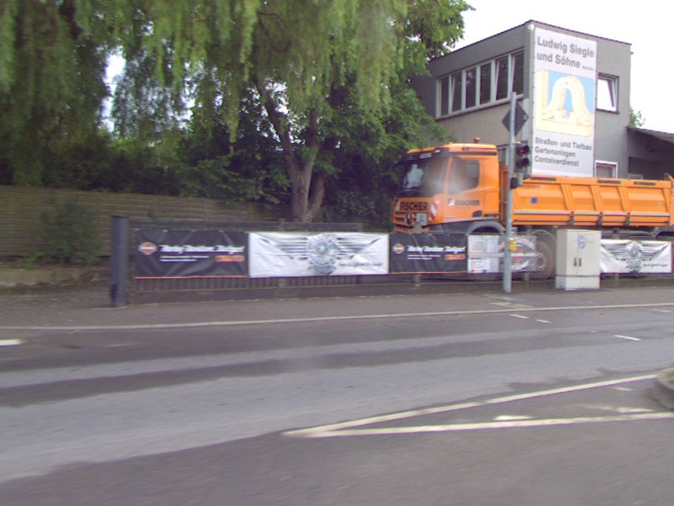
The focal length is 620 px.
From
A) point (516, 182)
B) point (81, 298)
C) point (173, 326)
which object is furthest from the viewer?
point (516, 182)

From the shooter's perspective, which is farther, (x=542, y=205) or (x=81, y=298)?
(x=542, y=205)

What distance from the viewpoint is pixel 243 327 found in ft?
28.2

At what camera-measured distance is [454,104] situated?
27.6 metres

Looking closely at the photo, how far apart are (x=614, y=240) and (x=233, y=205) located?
1189cm

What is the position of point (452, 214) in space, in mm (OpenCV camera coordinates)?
(2808, -903, 15235)

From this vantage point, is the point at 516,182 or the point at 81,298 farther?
the point at 516,182

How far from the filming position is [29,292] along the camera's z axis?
12.4 meters

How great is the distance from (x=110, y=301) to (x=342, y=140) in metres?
14.8

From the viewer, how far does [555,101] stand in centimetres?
2208

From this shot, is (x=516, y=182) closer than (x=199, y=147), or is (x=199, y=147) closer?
(x=516, y=182)

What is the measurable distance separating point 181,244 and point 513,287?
7.54 m

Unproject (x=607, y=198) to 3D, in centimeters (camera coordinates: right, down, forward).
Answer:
(745, -144, 1731)

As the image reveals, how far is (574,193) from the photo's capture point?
55.1ft

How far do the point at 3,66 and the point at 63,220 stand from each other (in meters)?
5.58

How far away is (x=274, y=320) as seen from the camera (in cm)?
918

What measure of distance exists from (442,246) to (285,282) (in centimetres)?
365

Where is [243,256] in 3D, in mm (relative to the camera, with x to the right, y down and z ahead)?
(-1700, 66, 11293)

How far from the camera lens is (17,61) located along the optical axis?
12.2 m

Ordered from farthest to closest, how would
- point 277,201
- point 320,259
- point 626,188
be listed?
point 277,201 → point 626,188 → point 320,259

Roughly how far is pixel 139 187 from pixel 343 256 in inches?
425

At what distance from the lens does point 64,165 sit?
19.2 m

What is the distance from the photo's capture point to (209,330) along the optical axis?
326 inches
